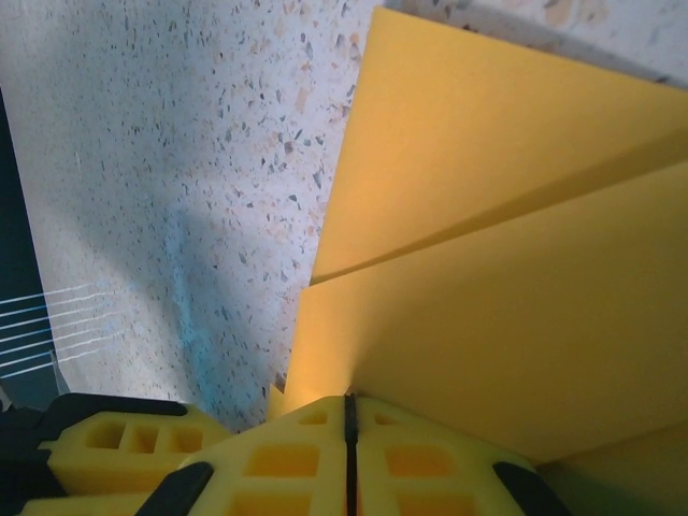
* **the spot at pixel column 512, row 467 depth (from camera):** 6.1 cm.
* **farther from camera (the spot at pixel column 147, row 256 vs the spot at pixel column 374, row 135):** The spot at pixel column 147, row 256.
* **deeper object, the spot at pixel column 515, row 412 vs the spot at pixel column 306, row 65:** The spot at pixel column 306, row 65.
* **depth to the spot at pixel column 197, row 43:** 12.2 cm.
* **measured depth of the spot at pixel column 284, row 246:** 10.7 cm.
